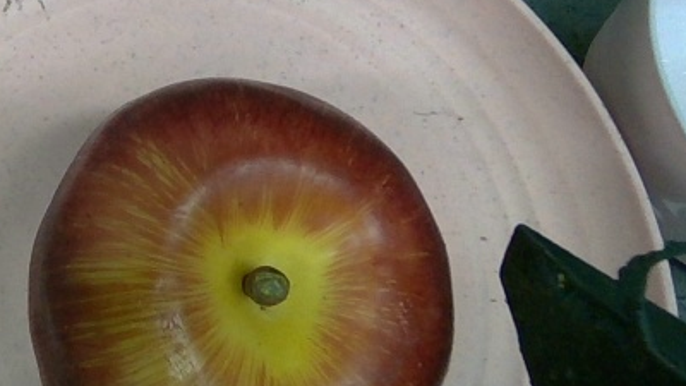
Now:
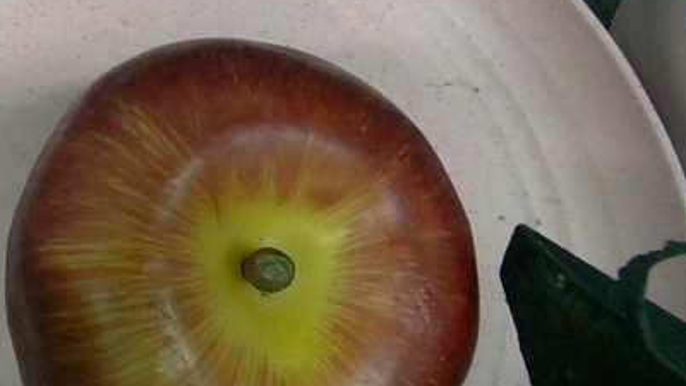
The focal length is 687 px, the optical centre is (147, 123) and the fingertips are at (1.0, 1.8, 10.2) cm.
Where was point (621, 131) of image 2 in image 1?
[593, 159]
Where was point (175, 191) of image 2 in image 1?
[184, 216]
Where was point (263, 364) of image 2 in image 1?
[261, 369]
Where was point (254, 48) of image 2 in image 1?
[254, 89]
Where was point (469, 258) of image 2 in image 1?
[444, 275]
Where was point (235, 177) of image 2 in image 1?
[237, 204]
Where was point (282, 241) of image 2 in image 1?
[278, 260]
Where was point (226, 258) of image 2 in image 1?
[229, 276]
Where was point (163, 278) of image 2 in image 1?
[174, 293]
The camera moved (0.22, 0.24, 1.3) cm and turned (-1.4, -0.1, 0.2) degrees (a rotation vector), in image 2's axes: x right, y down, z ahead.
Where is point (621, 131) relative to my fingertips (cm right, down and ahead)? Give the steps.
Match in image 1: (593, 159)
Lens distortion: small
Without the rotation = (593, 159) rotated by (1.4, 0.1, -0.2) degrees = (594, 141)
Shift in x = 594 - 621 = -27 px
Pixels from centre = 594 - 147 = 447 px
Depth = (focal length * move right - pixels from centre * move ahead) / shift = (687 * 0.22 - 447 * 1.3) / (-27) = (151.14 - 581.1) / (-27) = -429.96 / (-27) = 15.9 cm
Right of the camera = (x - centre x) * depth / focal length = (621 - 147) * 15.9 / 687 = 11.0 cm
Down from the camera = (y - centre y) * depth / focal length = (131 - 123) * 15.9 / 687 = 0.2 cm
Offset = (right, down, depth) - fingertips = (11.0, 0.2, 15.9) - (1.0, 1.8, 10.2) = (10.0, -1.6, 5.7) cm
Between the fingers? no
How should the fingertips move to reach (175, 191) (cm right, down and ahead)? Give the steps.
Match in image 1: (184, 216)
Lens distortion: small, but the shift is too small to rely on once the turn is undone
Estimated depth ~ 9.2 cm
Right of the camera = (x - centre x) * depth / focal length = (175 - 147) * 9.2 / 687 = 0.4 cm
Down from the camera = (y - centre y) * depth / focal length = (191 - 123) * 9.2 / 687 = 0.9 cm
Offset = (right, down, depth) - fingertips = (0.4, 0.9, 9.2) - (1.0, 1.8, 10.2) = (-0.6, -0.9, -1.0) cm
Between the fingers? maybe
